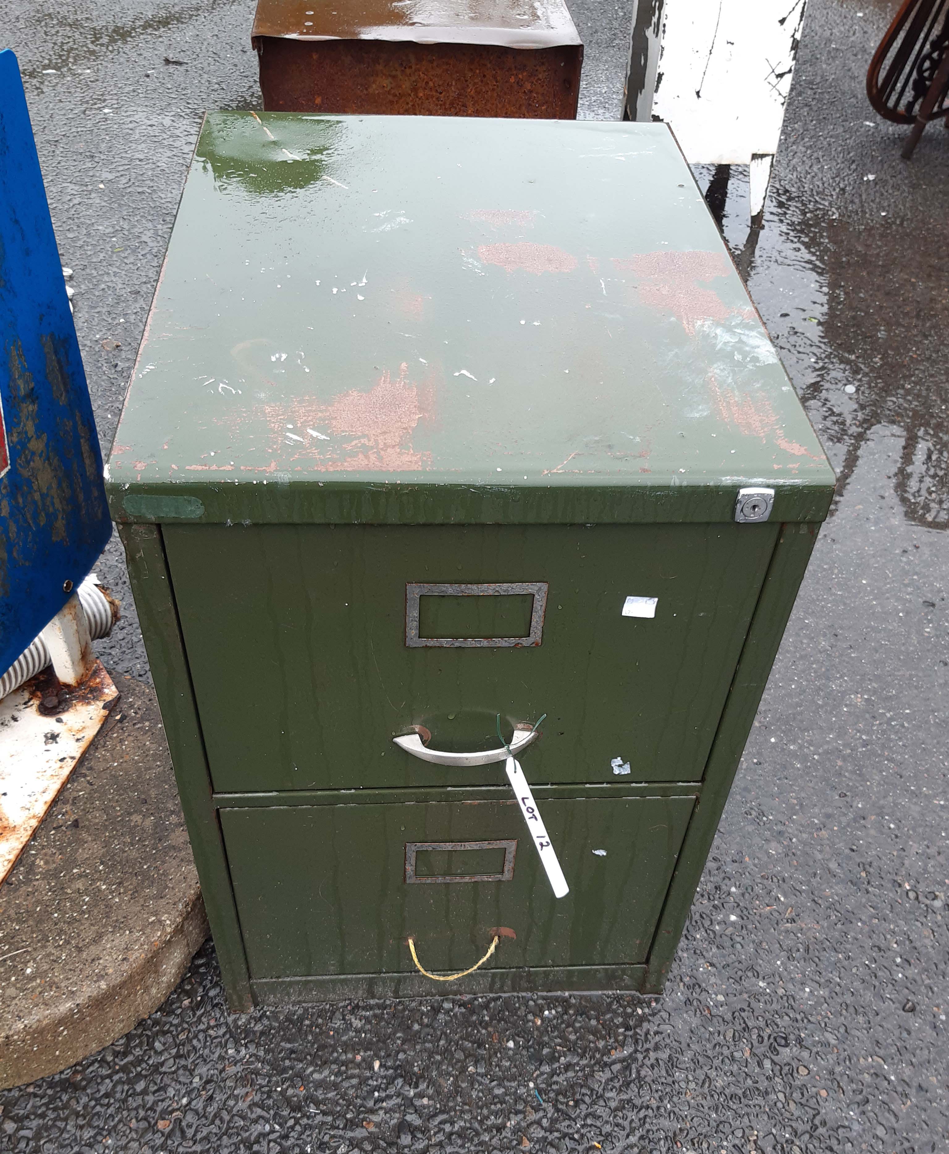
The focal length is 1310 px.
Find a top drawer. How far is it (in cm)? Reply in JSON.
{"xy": [372, 686], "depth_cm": 101.2}
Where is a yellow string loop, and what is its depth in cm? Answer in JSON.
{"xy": [452, 975], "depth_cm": 129.8}
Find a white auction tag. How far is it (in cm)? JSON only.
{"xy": [537, 827], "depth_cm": 108.3}
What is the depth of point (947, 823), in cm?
155.0
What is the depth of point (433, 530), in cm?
92.2
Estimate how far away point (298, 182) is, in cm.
118.7
